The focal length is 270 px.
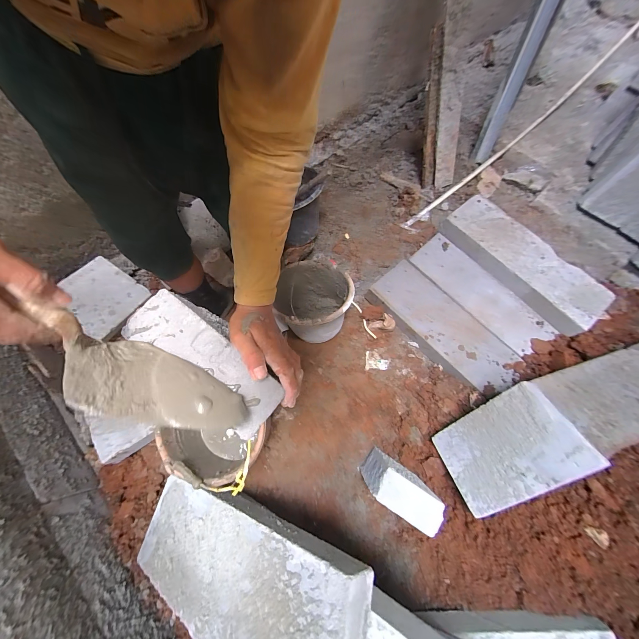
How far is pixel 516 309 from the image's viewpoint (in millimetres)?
1000

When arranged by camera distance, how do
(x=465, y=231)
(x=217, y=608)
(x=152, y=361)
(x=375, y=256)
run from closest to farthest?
1. (x=152, y=361)
2. (x=217, y=608)
3. (x=465, y=231)
4. (x=375, y=256)

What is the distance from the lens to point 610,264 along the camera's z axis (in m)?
1.219

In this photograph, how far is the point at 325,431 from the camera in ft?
2.660

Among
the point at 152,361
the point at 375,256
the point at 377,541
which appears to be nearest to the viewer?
the point at 152,361

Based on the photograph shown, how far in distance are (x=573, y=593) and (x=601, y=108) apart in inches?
87.38

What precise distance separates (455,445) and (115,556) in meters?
0.911

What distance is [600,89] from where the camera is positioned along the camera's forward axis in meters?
1.602

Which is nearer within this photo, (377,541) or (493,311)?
(377,541)

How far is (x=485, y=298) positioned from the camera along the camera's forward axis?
3.326 ft

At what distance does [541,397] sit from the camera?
662 millimetres

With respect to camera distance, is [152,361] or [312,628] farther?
[312,628]

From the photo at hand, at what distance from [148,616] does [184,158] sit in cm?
100.0

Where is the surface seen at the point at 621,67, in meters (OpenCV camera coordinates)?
(1.876, -1.566, 1.679)

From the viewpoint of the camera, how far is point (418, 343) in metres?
0.951

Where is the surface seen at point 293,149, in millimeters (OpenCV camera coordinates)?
(-29, -190, 302)

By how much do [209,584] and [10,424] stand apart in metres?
0.632

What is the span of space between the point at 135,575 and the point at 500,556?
2.938 ft

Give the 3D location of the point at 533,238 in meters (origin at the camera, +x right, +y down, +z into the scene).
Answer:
(0.810, -0.308, 1.025)

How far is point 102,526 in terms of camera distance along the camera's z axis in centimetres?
70.0

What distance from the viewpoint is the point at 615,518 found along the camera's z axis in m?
0.586

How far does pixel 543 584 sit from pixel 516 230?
3.454 ft

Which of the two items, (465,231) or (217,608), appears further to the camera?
(465,231)
